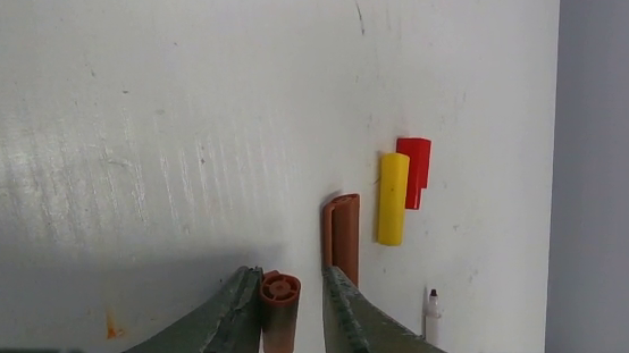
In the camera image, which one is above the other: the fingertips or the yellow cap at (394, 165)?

The yellow cap at (394, 165)

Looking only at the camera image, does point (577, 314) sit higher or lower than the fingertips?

Lower

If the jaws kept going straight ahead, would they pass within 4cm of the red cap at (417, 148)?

No

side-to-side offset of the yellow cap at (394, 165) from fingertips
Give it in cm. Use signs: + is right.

4.5

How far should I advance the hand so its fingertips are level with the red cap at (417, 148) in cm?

7.6

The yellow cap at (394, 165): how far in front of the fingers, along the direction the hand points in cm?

6.3

